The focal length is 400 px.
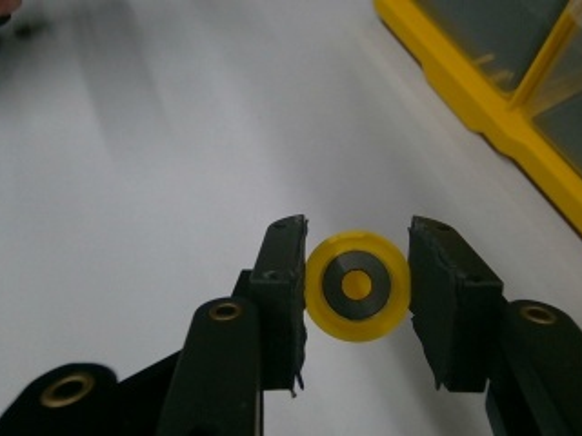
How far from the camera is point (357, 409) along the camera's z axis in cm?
17.8

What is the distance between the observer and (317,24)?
0.293 m

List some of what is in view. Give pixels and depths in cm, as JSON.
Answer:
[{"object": "yellow wheel", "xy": [357, 284], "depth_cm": 8.6}]

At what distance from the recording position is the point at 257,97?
266 mm

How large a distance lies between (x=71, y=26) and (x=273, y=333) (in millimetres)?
334

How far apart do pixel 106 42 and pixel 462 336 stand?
0.323 metres

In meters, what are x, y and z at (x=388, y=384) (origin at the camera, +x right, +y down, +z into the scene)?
(0.046, 0.078, 0.182)

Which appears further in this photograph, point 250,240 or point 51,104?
point 51,104

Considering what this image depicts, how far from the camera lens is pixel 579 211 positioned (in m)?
0.193

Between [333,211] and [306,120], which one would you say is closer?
[333,211]

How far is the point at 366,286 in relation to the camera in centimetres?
8.6

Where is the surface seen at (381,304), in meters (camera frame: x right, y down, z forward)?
(0.020, 0.019, 0.085)

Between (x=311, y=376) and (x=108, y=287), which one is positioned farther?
(x=108, y=287)

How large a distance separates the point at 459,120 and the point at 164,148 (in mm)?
187

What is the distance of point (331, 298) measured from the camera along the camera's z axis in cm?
8.6

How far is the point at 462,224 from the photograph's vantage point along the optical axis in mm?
214

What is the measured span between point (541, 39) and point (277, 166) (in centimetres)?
15.2

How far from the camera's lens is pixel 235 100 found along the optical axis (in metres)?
0.266
